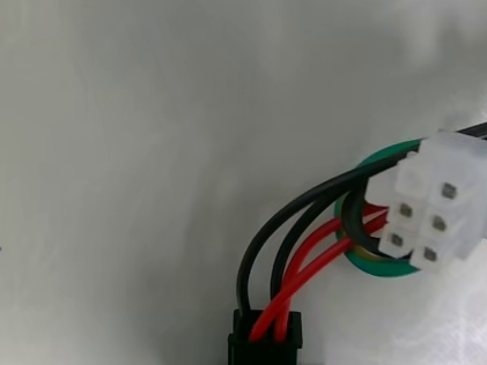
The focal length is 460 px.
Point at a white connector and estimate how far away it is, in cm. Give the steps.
Pixel: (438, 202)
Edge pixels: (428, 269), (466, 136)
Span in the image = √((466 − 428)² + (269 − 136)²) = 138 px
Actual span ≈ 2.1 cm
Distance = focal length × actual span ÷ span in the image = 460 × 2.1 ÷ 138 = 7.0 cm
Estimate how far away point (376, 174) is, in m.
0.08
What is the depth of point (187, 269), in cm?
9.7
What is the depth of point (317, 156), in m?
0.09
